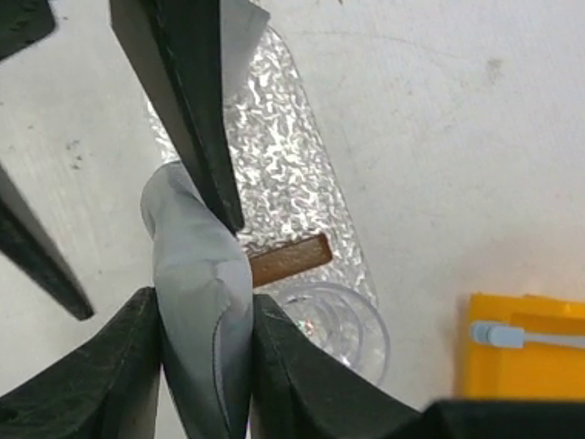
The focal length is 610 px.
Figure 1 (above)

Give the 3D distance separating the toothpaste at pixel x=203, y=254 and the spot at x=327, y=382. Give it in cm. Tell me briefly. approx 5.4 cm
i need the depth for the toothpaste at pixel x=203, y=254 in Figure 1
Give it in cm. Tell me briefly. The depth is 13.4 cm.
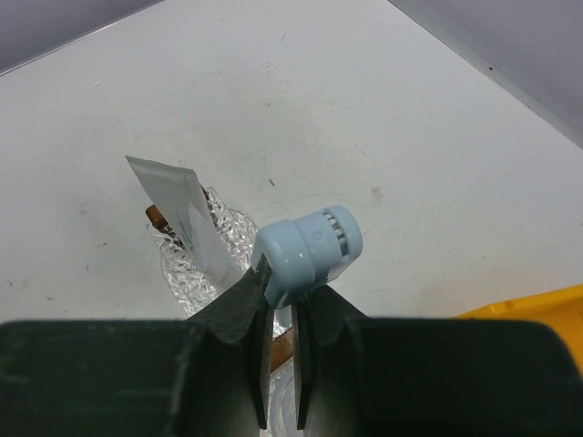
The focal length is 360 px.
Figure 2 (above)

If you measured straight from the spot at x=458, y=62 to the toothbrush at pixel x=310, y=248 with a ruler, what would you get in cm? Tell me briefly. Just about 56.5 cm.
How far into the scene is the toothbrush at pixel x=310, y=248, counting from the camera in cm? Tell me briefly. 7.4 cm.
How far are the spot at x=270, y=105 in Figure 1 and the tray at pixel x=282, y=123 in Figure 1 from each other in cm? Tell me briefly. I'd say 1.7 cm.
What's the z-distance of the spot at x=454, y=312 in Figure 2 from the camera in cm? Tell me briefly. About 37.9 cm.
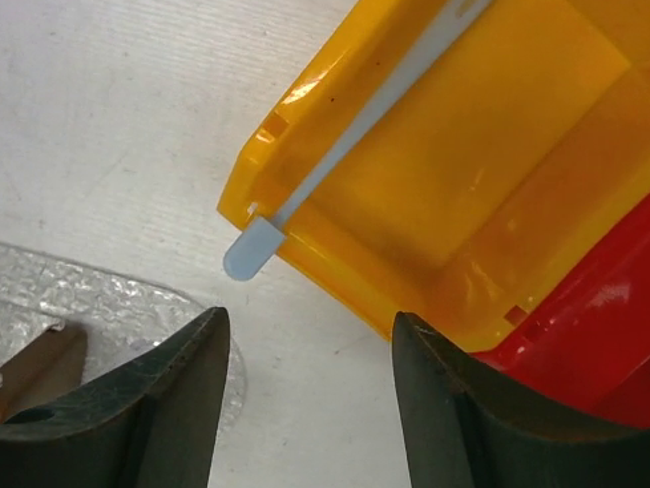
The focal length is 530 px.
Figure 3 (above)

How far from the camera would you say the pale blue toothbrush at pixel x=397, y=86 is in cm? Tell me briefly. It's 22.0 cm away.
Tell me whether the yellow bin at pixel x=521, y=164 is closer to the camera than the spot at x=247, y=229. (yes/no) No.
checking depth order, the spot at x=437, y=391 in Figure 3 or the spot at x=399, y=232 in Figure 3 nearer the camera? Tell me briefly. That's the spot at x=437, y=391 in Figure 3.
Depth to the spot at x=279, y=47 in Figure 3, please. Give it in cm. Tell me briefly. That's 24.7 cm.
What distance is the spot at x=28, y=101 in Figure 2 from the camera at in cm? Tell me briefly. It's roughly 50.6 cm from the lens.
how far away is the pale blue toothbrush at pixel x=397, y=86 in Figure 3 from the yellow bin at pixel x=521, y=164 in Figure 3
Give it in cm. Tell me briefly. I get 8.0 cm.
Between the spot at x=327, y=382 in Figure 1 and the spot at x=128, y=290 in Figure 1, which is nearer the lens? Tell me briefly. The closer one is the spot at x=327, y=382 in Figure 1.
